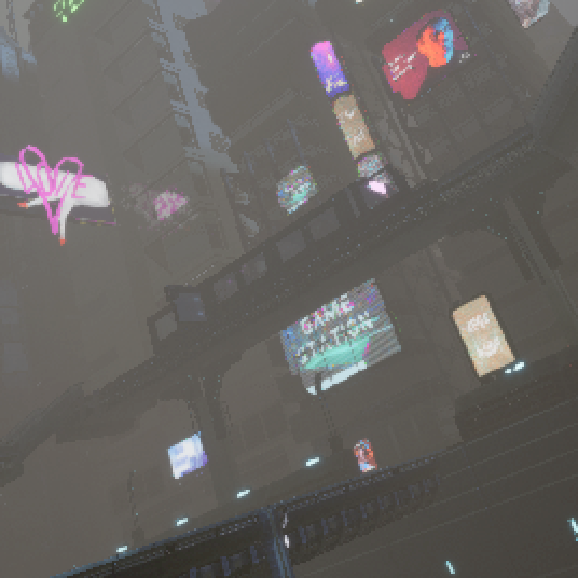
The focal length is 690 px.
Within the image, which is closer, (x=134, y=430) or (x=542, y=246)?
(x=542, y=246)

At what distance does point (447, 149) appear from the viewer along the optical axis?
49240 mm

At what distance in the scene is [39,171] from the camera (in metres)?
72.6

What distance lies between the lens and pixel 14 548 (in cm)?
8377

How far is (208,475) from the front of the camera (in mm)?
67105

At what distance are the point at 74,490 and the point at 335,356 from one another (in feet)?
134

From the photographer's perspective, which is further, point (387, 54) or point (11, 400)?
point (11, 400)

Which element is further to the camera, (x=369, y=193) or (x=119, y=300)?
(x=119, y=300)

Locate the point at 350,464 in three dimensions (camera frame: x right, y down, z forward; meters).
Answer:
(3.63, 9.26, 41.59)

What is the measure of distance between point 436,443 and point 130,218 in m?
42.9

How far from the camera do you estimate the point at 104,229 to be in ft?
259

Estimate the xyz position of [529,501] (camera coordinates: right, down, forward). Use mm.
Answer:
(11058, 9185, 33474)

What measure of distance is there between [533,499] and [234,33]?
4781 cm

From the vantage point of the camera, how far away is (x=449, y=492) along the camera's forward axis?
35940 millimetres

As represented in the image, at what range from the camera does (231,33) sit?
62858 mm

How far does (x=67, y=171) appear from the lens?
75.3 m

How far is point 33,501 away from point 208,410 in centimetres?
3999

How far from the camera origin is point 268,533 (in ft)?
86.2

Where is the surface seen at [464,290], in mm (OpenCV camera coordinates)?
(11963, -294, 46893)

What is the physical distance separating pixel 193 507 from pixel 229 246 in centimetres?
2350

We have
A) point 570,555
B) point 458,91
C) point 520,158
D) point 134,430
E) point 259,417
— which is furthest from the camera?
point 134,430

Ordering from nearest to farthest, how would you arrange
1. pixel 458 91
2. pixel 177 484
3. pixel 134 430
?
pixel 458 91 → pixel 177 484 → pixel 134 430

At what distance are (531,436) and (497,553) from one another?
560 cm
